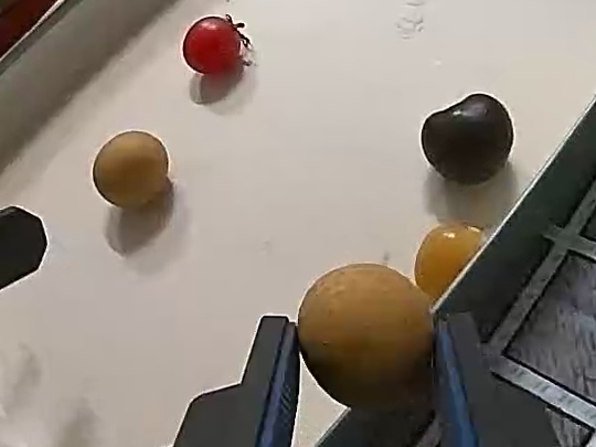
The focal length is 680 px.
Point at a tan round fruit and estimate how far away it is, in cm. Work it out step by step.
Pixel: (363, 318)
Edges: (364, 264), (364, 407)
Size in pixels = 407 - 264 = 143 px
Real size ~ 2.6 cm
Distance = focal length * real size / size in pixels = 680 * 2.6 / 143 = 12.4 cm
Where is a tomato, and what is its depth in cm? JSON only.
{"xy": [215, 44], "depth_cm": 24.4}
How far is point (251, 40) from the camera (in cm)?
26.5
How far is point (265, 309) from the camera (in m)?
0.20
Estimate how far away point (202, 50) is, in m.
0.24
